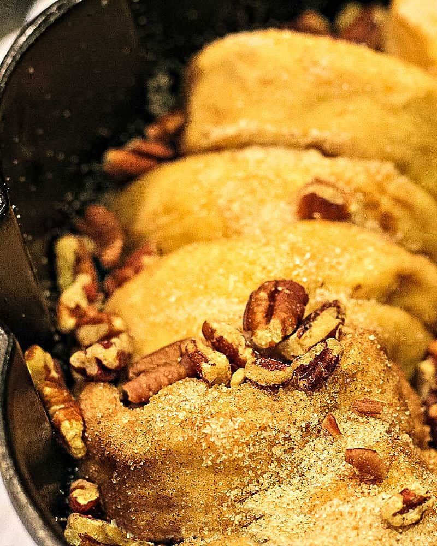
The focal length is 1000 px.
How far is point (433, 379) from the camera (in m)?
0.264
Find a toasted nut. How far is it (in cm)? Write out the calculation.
Pixel: (57, 399)
Opposite edges: (32, 345), (82, 456)
Span in pixels = sqrt((82 - 32)^2 + (456 - 345)^2) = 122 px
Actual span: about 2.9 cm
Depth = focal length * actual span / span in pixels = 1000 * 2.9 / 122 = 23.8 cm
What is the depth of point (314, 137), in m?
0.281
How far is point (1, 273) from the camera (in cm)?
23.1
